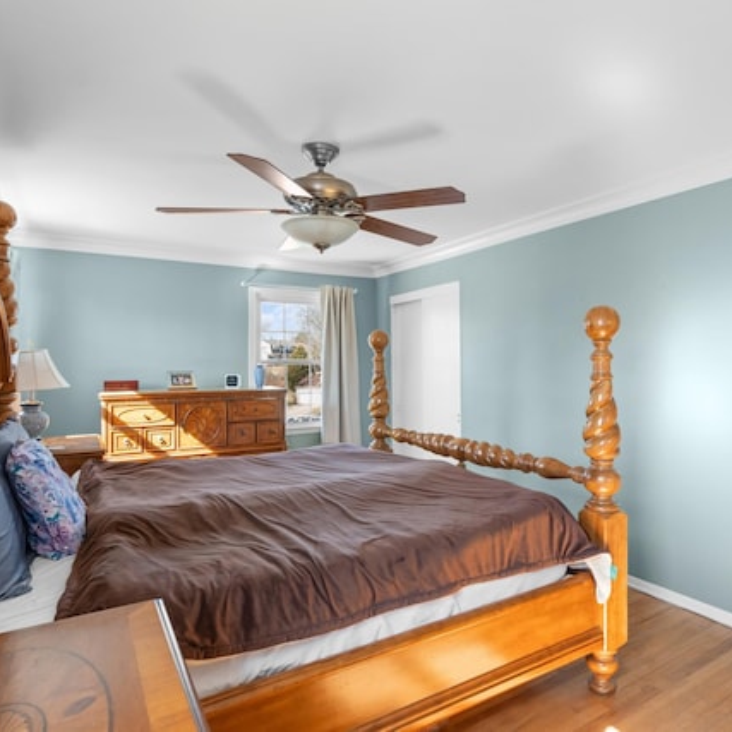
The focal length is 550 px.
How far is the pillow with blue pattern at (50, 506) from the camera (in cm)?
170.8
